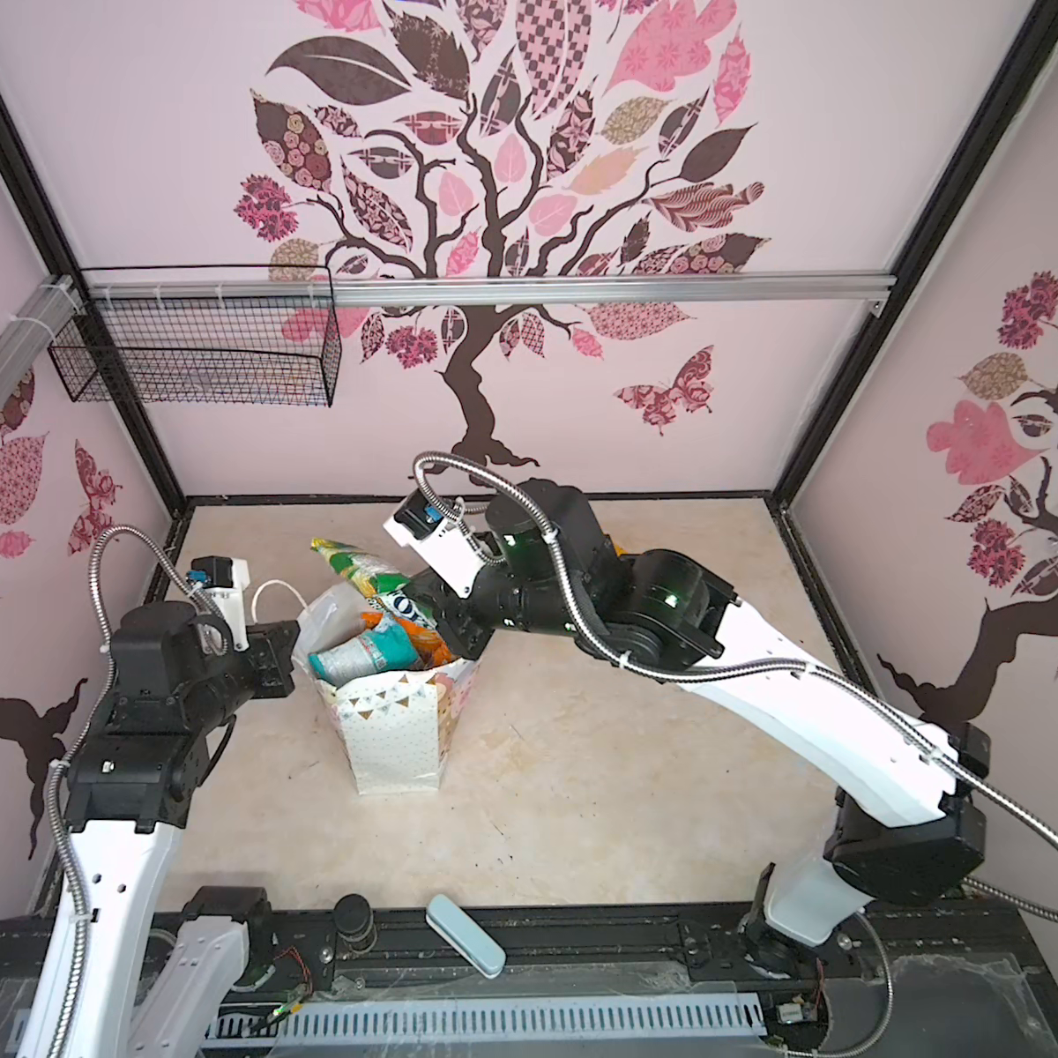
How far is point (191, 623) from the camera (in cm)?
51.1
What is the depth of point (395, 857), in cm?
82.3
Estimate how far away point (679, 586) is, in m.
0.438
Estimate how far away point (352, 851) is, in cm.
83.4
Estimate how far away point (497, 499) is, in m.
0.472
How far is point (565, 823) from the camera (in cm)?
85.8
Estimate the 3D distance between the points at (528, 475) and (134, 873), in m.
0.955
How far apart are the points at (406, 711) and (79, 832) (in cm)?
35.4
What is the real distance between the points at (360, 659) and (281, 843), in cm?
27.4
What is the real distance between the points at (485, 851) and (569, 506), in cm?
57.9
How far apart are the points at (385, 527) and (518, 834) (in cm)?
52.2
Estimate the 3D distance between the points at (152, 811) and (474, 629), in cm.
27.6
